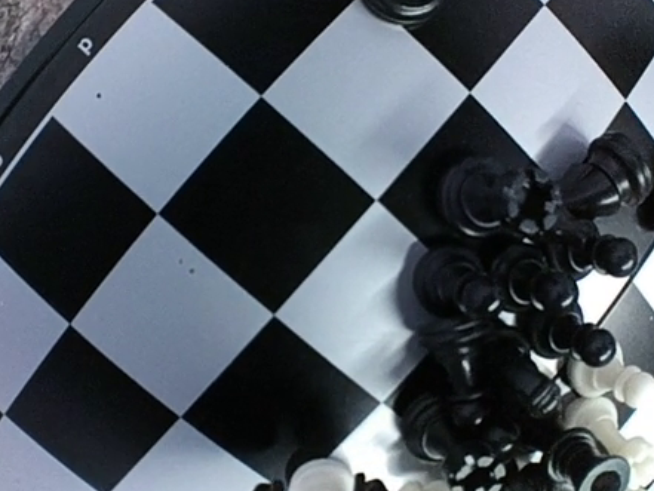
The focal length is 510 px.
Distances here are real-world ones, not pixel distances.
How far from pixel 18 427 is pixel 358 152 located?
10.2 cm

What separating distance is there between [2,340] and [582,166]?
0.14m

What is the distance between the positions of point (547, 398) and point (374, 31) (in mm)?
79

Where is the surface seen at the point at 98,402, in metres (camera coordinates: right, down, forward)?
(-0.051, 0.036, 0.103)

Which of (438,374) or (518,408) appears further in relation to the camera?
(438,374)

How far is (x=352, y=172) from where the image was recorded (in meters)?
0.10

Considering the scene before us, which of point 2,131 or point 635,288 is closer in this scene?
point 2,131

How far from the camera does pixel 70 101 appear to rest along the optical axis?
0.09 metres

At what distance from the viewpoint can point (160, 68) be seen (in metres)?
0.10

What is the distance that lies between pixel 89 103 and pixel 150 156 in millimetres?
18

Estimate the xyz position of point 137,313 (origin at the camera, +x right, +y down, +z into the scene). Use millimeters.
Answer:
(-40, 14, 101)

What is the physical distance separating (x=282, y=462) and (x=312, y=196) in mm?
60

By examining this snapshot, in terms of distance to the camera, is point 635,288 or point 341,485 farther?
point 635,288

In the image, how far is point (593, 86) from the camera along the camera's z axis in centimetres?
10.8

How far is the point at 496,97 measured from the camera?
0.10 metres

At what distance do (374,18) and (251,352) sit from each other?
7.5 centimetres

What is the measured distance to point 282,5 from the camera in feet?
0.32

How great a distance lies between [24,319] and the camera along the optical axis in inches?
3.88

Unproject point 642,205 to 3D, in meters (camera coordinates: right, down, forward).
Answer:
(0.081, -0.010, 0.113)

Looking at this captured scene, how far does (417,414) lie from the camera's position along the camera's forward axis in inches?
4.18

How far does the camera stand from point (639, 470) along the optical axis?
0.09 metres
